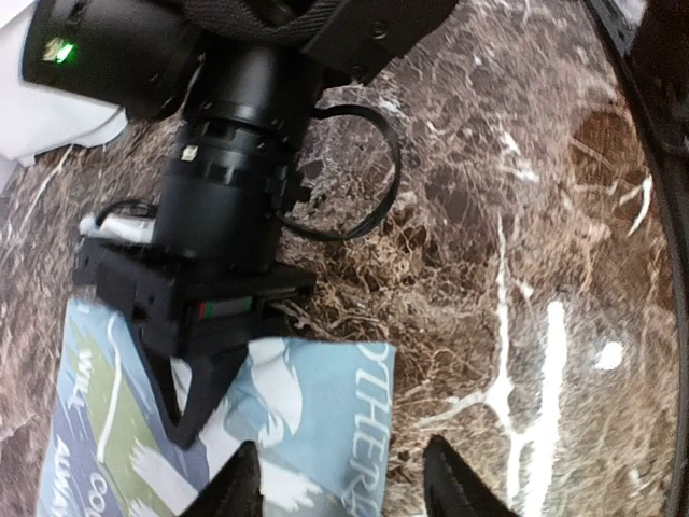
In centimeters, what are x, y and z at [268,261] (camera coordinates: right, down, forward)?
(-2.7, 0.1, 15.0)

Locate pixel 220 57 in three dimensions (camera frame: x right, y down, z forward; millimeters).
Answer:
(-44, -78, 123)

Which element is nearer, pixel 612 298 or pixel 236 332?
pixel 236 332

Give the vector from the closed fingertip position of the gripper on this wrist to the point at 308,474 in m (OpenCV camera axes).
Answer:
(-0.014, 0.036, 0.044)

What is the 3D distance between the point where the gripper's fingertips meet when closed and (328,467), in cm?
5.3

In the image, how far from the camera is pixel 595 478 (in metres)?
0.129

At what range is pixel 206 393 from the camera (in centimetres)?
13.9

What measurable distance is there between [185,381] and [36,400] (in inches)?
6.98

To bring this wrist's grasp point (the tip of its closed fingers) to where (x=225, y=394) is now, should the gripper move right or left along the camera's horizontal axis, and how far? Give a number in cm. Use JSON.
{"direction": "left", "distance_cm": 4.9}

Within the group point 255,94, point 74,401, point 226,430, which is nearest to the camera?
point 255,94

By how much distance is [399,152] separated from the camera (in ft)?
0.755

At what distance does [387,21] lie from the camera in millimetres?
100

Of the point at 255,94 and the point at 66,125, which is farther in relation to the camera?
the point at 66,125

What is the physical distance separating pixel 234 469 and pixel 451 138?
0.227 meters

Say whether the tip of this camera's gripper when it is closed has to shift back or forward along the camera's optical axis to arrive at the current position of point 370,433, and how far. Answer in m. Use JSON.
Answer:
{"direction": "forward", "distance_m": 0.044}

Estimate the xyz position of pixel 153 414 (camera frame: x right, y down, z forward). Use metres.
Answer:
(-0.096, 0.082, 0.168)

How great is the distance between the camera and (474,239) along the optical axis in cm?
19.8

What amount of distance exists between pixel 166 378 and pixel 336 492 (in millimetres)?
97

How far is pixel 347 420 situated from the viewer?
13.8 centimetres

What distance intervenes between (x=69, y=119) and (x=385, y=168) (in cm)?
30.6

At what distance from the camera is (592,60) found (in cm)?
24.1

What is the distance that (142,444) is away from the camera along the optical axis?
16.4 cm

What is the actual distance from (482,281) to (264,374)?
0.396ft

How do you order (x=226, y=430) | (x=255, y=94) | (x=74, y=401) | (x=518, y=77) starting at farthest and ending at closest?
(x=518, y=77)
(x=74, y=401)
(x=226, y=430)
(x=255, y=94)

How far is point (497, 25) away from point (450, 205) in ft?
0.726

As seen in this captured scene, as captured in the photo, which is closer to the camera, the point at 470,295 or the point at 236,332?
the point at 236,332

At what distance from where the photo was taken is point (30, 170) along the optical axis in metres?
0.351
